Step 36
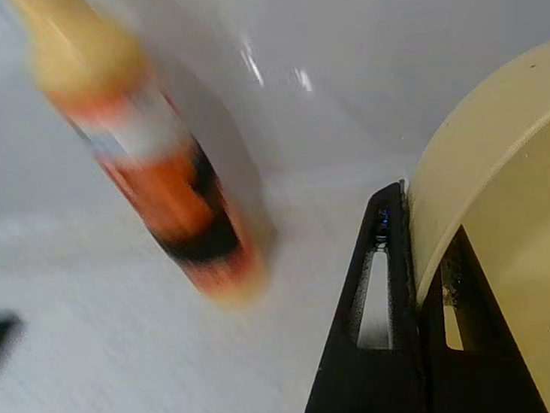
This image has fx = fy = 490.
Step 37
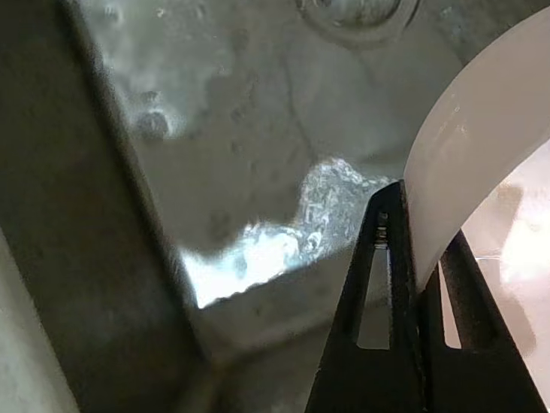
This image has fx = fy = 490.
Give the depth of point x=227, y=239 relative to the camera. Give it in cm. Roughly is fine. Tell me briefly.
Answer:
Point x=227, y=239 lies at roughly 43 cm from the camera.
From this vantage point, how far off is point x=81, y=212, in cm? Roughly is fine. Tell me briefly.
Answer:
Point x=81, y=212 has a depth from the camera of 31 cm.
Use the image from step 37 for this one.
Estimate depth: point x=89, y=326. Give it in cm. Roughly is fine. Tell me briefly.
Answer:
The camera is separated from point x=89, y=326 by 26 cm.
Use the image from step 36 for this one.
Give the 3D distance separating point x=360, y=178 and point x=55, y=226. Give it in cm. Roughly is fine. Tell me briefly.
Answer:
Taking depth into account, point x=360, y=178 and point x=55, y=226 are 29 cm apart.
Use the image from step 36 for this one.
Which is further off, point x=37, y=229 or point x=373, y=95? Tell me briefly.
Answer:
Of the two, point x=37, y=229 and point x=373, y=95, the farther is point x=37, y=229.
